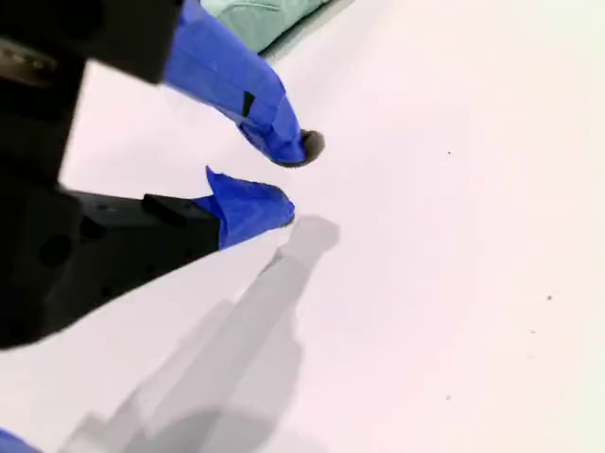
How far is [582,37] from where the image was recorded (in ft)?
0.480

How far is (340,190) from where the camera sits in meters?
0.146

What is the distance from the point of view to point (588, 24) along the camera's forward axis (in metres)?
0.149
